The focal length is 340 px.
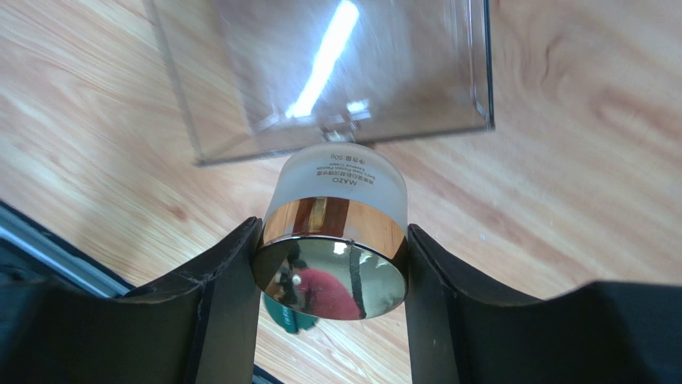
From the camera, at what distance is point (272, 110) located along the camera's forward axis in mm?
247

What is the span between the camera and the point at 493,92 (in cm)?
20.8

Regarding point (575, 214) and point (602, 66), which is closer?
point (602, 66)

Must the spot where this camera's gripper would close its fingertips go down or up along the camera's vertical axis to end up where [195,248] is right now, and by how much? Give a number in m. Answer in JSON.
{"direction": "down", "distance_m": 0.036}

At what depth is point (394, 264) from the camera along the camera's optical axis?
0.114 m

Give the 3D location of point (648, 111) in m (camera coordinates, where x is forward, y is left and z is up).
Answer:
(0.192, -0.176, 0.045)

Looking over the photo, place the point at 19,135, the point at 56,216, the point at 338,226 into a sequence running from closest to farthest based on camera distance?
the point at 338,226, the point at 19,135, the point at 56,216

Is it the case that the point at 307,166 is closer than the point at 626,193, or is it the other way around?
the point at 307,166

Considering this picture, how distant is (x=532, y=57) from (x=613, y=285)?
200mm

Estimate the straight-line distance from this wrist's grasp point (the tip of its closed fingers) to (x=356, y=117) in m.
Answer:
0.109

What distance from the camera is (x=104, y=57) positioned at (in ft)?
0.867

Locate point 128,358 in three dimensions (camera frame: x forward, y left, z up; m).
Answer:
(0.052, 0.032, -0.026)

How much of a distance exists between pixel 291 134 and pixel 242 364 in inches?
6.89

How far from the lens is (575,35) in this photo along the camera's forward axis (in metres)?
0.188

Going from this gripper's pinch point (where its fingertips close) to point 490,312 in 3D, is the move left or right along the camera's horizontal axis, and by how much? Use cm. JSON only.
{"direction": "right", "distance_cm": 2.7}

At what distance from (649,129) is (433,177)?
12.3 centimetres

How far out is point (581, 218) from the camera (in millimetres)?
222

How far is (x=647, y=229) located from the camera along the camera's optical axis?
21.5 centimetres

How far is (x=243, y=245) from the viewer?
0.112 meters

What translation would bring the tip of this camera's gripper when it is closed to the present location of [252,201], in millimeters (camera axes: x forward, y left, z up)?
(130, 68, 8)

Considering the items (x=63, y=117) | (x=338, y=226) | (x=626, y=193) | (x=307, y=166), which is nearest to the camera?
(x=338, y=226)

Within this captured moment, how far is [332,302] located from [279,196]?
44mm

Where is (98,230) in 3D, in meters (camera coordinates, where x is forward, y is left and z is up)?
(0.335, 0.234, -0.039)

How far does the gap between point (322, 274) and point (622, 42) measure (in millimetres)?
204

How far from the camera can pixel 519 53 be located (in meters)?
0.197

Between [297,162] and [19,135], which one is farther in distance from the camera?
[19,135]

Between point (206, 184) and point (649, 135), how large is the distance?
0.303 meters
